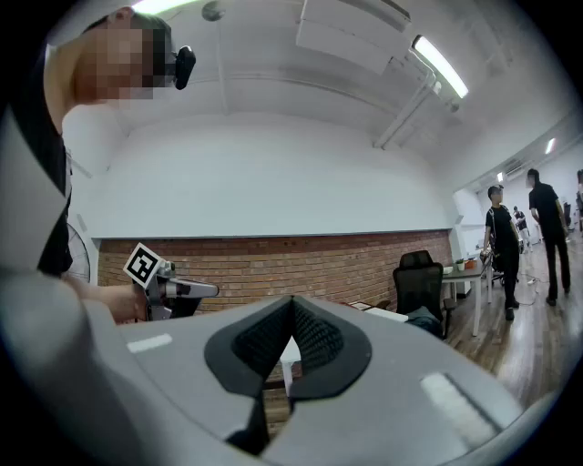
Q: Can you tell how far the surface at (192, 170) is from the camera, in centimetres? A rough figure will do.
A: I'd estimate 108 centimetres.
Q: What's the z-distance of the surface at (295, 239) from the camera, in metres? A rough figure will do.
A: About 1.26 metres from the camera.
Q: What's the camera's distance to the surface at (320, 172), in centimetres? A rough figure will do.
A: 136 centimetres.
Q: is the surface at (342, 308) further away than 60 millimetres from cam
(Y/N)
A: Y.
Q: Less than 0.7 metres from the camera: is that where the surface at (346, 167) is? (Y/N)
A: N.
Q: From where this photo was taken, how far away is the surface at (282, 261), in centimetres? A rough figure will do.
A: Maybe 118 centimetres.
